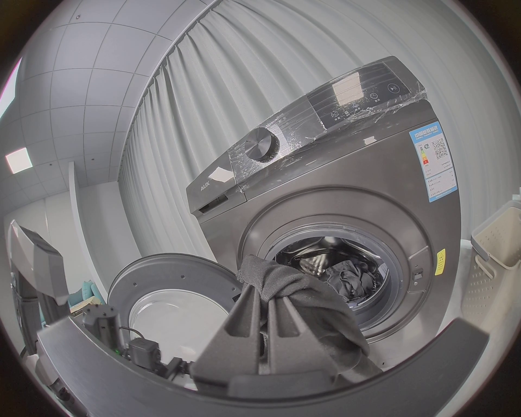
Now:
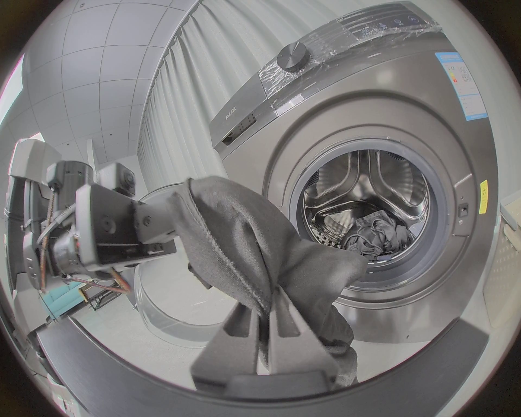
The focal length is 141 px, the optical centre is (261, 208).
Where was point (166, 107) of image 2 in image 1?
[148, 140]
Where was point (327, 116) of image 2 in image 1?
[290, 204]
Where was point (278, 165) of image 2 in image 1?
[249, 239]
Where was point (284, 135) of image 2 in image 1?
[253, 217]
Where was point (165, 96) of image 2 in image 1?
[147, 129]
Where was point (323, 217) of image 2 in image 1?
[298, 260]
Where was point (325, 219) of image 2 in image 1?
[300, 262]
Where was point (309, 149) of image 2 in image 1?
[275, 230]
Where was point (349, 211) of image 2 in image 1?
[322, 255]
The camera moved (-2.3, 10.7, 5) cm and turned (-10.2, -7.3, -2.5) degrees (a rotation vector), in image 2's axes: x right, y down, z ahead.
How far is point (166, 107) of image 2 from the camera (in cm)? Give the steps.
In image 1: (148, 140)
Lens distortion: too large to triangulate
Depth by eye ~ 138.0 cm
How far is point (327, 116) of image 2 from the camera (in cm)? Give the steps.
In image 1: (290, 204)
Lens distortion: too large to triangulate
Depth by eye ~ 19.9 cm
